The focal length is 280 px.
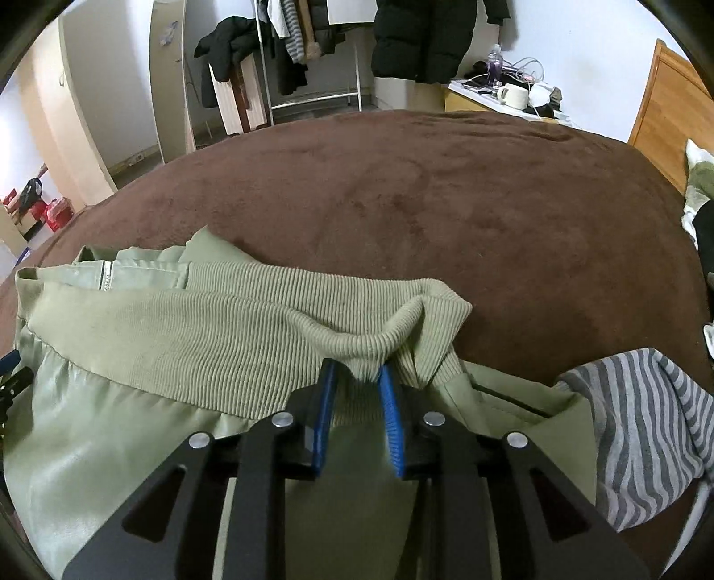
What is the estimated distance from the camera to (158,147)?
56.12 inches

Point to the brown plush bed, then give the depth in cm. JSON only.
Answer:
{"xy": [447, 200], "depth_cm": 19.8}

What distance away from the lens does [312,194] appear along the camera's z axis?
0.688 ft

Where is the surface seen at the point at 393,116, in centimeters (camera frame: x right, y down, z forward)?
(5.1, -23.2, 29.7)

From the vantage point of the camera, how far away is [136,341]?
0.116 metres

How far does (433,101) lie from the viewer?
103.3 cm

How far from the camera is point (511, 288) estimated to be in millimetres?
150

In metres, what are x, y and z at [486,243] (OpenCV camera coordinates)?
(0.091, -0.036, 0.171)

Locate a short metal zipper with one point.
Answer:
[106, 279]

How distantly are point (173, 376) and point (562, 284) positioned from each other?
0.787 ft

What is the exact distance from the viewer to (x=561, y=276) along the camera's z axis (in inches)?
5.98

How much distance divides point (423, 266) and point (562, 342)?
0.102m

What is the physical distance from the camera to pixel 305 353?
117mm

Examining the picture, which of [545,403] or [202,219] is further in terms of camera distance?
[202,219]

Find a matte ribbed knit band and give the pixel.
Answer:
[223,339]

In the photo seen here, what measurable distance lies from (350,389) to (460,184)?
0.193m

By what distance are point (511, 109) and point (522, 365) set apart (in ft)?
3.222

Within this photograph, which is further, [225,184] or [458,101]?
[458,101]

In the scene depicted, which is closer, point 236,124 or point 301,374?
point 301,374

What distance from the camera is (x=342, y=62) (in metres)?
1.268

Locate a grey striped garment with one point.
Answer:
(637, 423)
